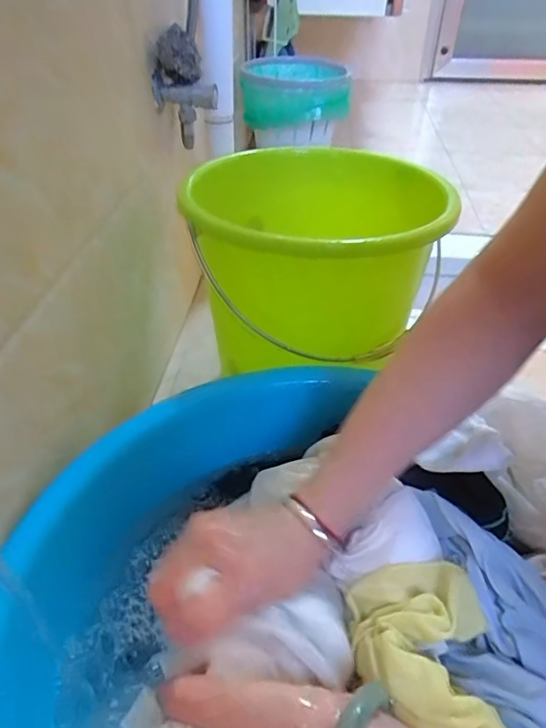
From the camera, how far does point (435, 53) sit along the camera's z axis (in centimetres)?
216.3

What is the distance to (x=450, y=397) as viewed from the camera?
1.141 feet

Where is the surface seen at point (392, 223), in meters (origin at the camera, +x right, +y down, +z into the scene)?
(0.185, -0.218, 0.785)

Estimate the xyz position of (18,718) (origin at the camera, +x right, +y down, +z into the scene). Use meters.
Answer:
(-0.169, 0.235, 0.337)

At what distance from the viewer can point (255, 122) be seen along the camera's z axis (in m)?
1.257

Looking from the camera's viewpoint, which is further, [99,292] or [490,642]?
[99,292]

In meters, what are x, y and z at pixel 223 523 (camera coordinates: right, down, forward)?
(-0.033, 0.105, 0.336)

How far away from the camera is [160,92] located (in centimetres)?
67.4

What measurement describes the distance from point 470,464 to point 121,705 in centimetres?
31.2

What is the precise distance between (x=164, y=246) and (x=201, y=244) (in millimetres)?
198

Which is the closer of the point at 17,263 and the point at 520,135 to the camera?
the point at 17,263

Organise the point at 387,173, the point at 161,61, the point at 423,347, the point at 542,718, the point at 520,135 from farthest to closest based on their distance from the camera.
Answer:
the point at 520,135 > the point at 387,173 > the point at 161,61 > the point at 423,347 > the point at 542,718

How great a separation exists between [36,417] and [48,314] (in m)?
0.087

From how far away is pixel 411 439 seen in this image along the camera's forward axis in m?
0.354

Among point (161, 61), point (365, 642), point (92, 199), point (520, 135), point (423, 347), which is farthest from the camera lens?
point (520, 135)

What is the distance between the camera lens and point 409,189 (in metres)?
0.766

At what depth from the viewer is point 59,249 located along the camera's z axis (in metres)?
0.438

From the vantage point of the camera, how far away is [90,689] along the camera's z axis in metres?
0.382

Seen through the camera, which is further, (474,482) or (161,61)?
(161,61)

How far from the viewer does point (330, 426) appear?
0.556m

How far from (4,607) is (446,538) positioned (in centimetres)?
32.0

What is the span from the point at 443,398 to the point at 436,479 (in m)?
0.078

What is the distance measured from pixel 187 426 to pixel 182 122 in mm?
452
